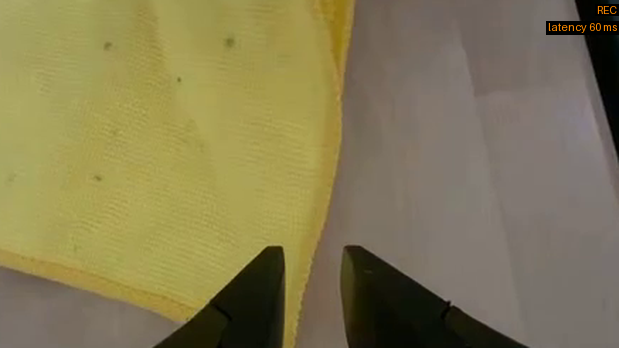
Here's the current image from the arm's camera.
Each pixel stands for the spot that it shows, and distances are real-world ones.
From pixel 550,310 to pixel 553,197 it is 4.0 cm.
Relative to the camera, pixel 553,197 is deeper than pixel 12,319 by 2.5 cm.
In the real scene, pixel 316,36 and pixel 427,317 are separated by 11.3 cm, point to point.
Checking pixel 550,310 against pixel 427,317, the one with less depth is pixel 427,317.
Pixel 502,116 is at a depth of 17.9 cm.
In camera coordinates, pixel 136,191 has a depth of 16.1 cm.
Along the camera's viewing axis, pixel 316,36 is 15.9 cm out.
